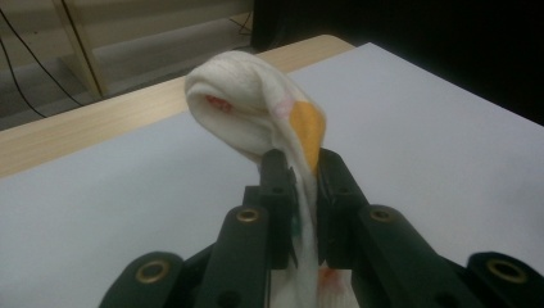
From the camera, how far is the cloth at (257, 109)?
Answer: Approximately 4.3 in.
The surface at (75, 214) or the surface at (212, 40): which one is nearer the camera?
Answer: The surface at (75, 214).
Tell me the distance between the camera and the surface at (173, 270).
Answer: Approximately 2.2 in.
How far is the surface at (427, 203) from where the picture was taken?
Answer: Approximately 11.2 in.
What's the depth of the surface at (347, 130) in this frame?
Answer: Approximately 13.8 in.
Tell me the distance between the surface at (347, 130) and the cloth at (257, 109).
Answer: Approximately 10.3 in.
What's the camera's distance to the surface at (424, 149)?
Answer: Approximately 13.4 in.
For this image, determine the depth of the surface at (128, 32).
Answer: Approximately 49.3 in.
